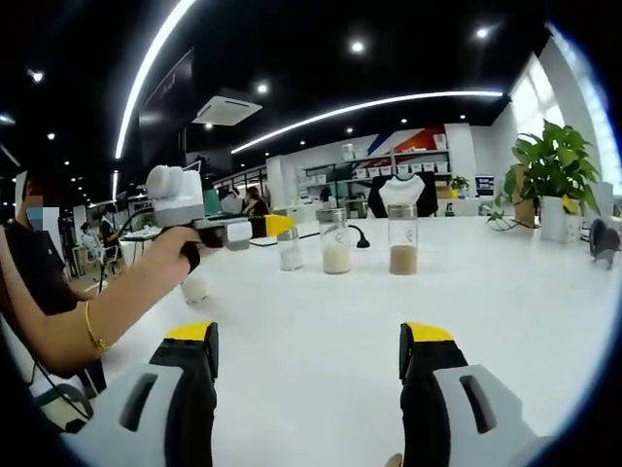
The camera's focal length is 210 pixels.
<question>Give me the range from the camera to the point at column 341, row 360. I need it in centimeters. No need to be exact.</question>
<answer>Estimated at 17 centimeters.</answer>
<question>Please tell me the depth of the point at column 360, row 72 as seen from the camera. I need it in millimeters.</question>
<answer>It's 2512 millimeters away.</answer>
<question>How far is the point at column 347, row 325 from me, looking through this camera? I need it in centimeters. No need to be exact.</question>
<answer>I'd say 22 centimeters.</answer>
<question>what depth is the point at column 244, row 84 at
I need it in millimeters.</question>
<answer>Depth: 2438 millimeters.</answer>
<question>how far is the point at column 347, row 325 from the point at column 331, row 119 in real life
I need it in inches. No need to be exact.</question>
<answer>Somewhere around 211 inches.</answer>
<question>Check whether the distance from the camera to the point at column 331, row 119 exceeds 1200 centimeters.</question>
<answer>Nope.</answer>
